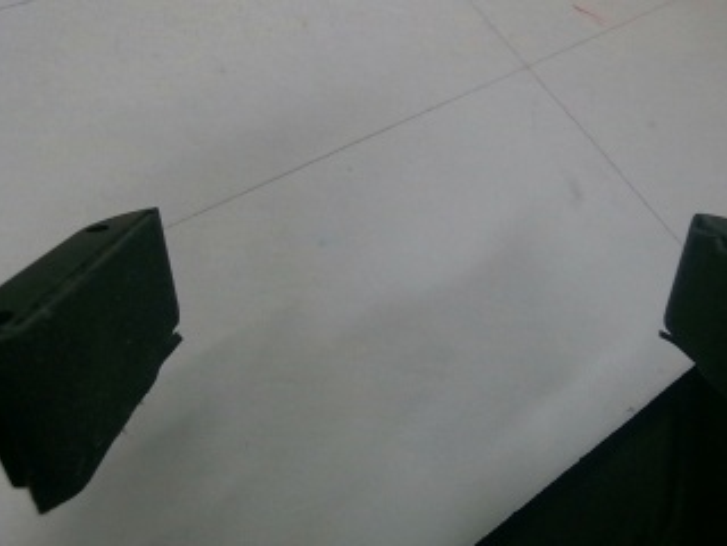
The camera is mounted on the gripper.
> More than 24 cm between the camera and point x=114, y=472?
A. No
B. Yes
A
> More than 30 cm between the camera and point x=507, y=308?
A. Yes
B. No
B
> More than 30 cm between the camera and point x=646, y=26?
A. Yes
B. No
B
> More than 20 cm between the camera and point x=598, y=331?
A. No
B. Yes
A
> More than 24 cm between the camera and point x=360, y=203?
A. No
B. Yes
A
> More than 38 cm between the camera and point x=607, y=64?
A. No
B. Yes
A
